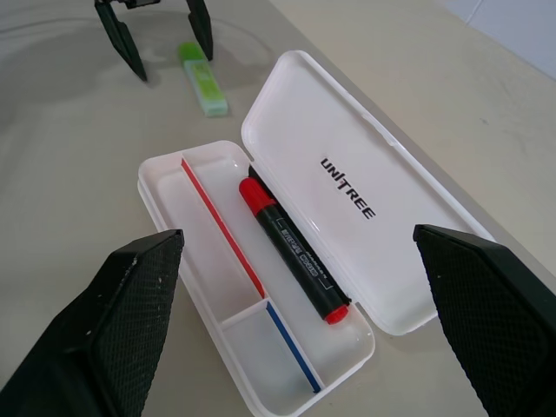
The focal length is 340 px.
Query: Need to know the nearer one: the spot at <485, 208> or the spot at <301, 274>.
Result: the spot at <301, 274>
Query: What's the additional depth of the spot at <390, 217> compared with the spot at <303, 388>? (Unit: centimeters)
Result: 3.1 centimetres
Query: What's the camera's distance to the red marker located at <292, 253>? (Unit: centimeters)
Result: 25.1 centimetres
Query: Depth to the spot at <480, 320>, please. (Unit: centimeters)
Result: 7.1 centimetres
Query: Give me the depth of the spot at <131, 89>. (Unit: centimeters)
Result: 34.3 centimetres
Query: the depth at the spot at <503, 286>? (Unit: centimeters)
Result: 6.4 centimetres
